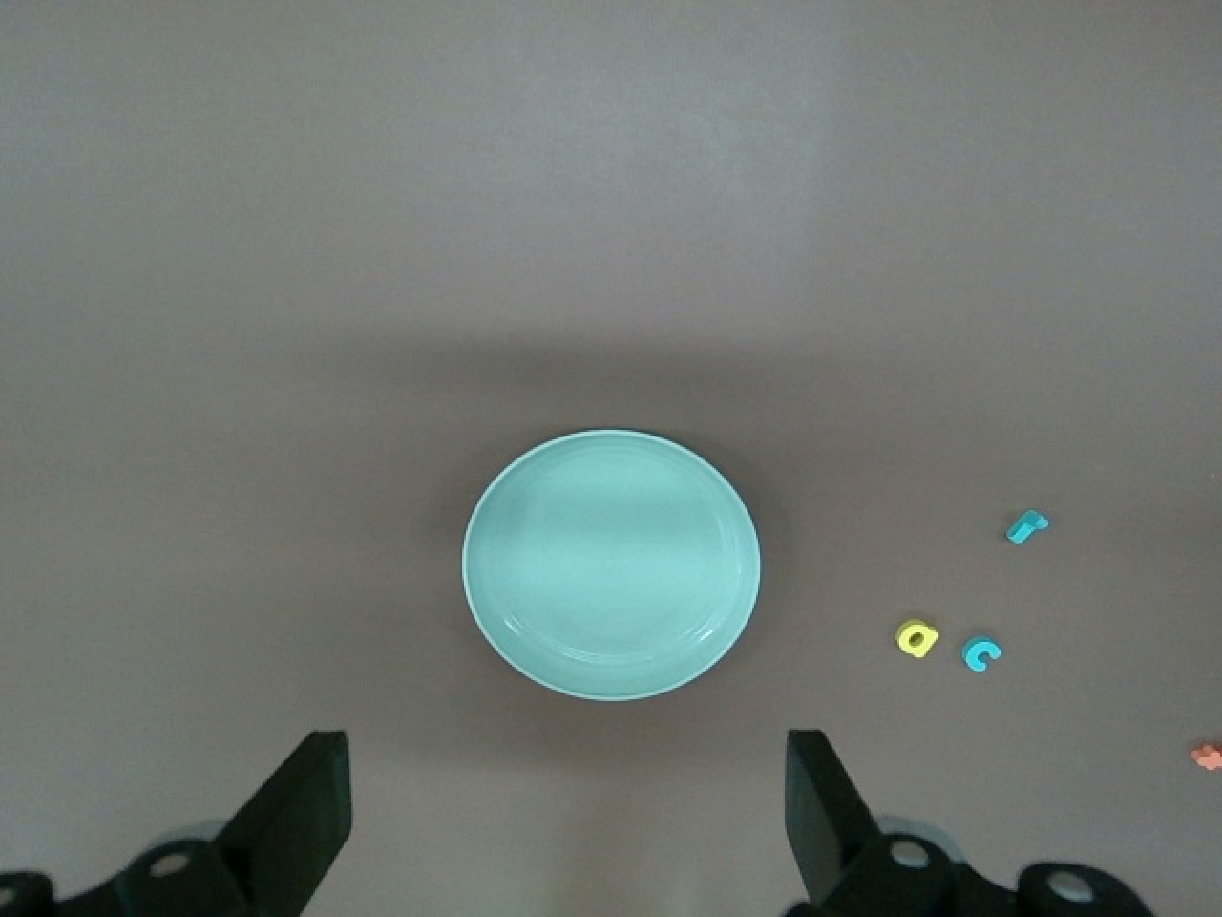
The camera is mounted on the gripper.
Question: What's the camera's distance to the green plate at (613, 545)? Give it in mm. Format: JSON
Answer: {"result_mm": 512}

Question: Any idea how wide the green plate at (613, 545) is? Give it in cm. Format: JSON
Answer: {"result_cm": 19.7}

